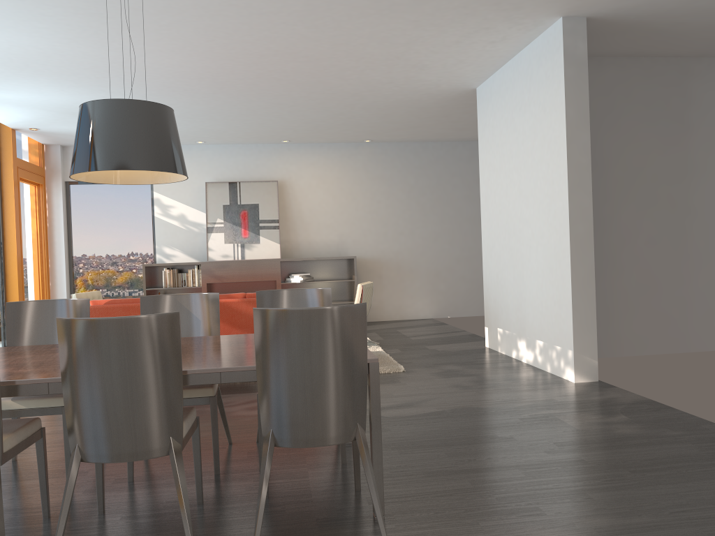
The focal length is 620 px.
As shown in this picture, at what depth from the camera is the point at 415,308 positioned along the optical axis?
1100cm

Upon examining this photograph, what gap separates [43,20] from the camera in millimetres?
4967

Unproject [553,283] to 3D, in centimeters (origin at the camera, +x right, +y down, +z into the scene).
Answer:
(179, 19, 566)

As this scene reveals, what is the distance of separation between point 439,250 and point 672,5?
6316 millimetres

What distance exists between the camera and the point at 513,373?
5829 millimetres

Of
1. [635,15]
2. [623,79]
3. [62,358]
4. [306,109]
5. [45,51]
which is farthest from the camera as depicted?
[306,109]

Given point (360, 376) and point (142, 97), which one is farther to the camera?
point (142, 97)

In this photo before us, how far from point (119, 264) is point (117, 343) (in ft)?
28.2

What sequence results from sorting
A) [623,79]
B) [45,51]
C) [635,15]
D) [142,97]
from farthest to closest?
[142,97]
[623,79]
[45,51]
[635,15]

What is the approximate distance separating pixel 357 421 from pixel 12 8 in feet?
14.0

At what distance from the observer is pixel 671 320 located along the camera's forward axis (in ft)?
21.6

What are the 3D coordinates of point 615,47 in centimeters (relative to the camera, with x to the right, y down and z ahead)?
(258, -215, 618)

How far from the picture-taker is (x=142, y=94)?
7244 millimetres

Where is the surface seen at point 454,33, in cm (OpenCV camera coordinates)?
(88, -208, 562)

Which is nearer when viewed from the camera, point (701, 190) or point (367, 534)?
point (367, 534)

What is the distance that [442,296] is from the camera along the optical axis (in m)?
11.1

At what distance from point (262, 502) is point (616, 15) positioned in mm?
4928

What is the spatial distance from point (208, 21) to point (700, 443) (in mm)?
4693

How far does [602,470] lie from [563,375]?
237cm

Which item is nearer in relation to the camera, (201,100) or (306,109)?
(201,100)

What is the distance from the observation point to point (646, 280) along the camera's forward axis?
6.54 meters

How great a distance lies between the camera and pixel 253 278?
9944 millimetres

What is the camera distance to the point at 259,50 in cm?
587
